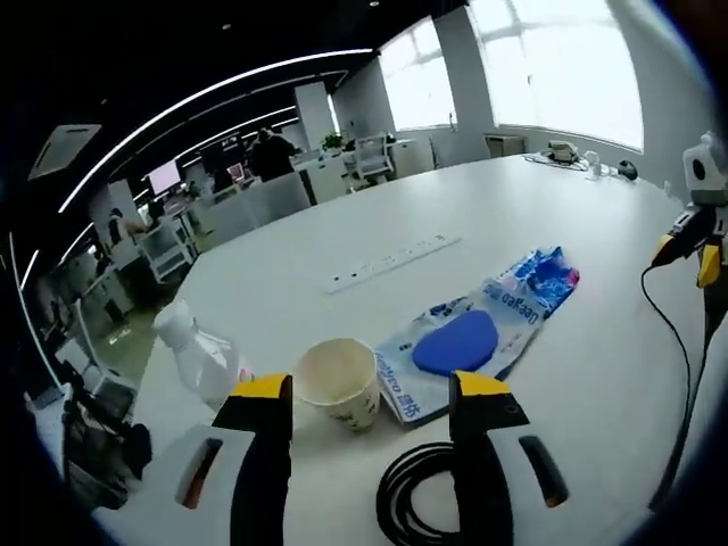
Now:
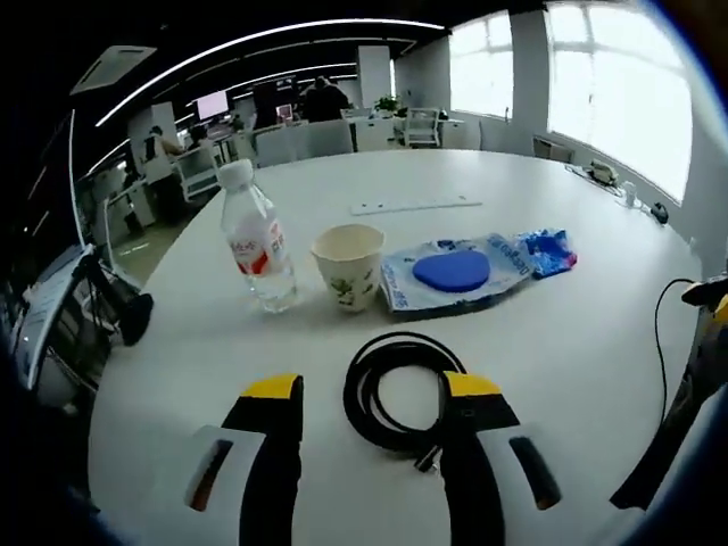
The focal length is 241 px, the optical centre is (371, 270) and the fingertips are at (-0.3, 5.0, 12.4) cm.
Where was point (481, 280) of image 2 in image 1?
[491, 348]
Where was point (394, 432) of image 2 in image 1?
[432, 538]
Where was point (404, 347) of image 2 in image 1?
[427, 460]
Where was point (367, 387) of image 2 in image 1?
[401, 507]
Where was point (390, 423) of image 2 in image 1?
[429, 531]
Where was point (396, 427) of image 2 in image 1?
[435, 533]
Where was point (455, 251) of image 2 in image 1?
[453, 318]
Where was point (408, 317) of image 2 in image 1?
[423, 422]
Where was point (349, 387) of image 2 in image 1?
[382, 515]
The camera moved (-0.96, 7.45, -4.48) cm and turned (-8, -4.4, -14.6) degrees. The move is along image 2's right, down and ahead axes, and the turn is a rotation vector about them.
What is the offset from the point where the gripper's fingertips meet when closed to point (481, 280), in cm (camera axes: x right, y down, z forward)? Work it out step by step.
Same point in image 1: (491, 348)
Lens distortion: too large to triangulate
Estimated depth ≈ 27.8 cm
Right of the camera ≈ 13.8 cm
Down from the camera ≈ 1.2 cm
From the fingertips = (right, down, depth) - fingertips = (13.8, 1.2, 27.8) - (-0.3, 5.0, 12.4) = (14.1, -3.8, 15.4) cm
Between the fingers? no
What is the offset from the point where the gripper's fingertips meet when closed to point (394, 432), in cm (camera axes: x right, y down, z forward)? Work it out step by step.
Same point in image 1: (432, 538)
Lens distortion: too large to triangulate
Estimated depth ≈ 15.0 cm
Right of the camera ≈ 1.7 cm
Down from the camera ≈ 12.2 cm
From the fingertips = (right, down, depth) - fingertips = (1.7, 12.2, 15.0) - (-0.3, 5.0, 12.4) = (2.0, 7.2, 2.6) cm
Between the fingers? no
